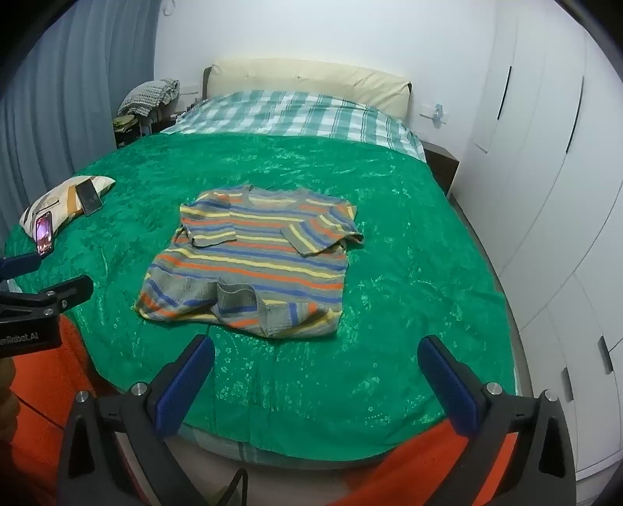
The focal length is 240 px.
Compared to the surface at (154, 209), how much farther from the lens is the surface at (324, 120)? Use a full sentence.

From the camera, the surface at (324, 120) is more distant than the surface at (154, 209) by 772 mm.

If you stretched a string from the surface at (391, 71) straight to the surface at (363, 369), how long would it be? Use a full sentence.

The distance separating the surface at (391, 71) and the surface at (363, 369) is roughly 2102 mm.

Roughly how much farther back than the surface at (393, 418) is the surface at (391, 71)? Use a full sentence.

Subtracting the depth of the surface at (393, 418) from that of the surface at (391, 71) gives 1117 mm.

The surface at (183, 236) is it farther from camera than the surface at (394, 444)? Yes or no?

Yes.

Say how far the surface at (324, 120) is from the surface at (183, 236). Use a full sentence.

Measured in 3D, the distance from the surface at (324, 120) to the surface at (183, 236) is 1231 mm.

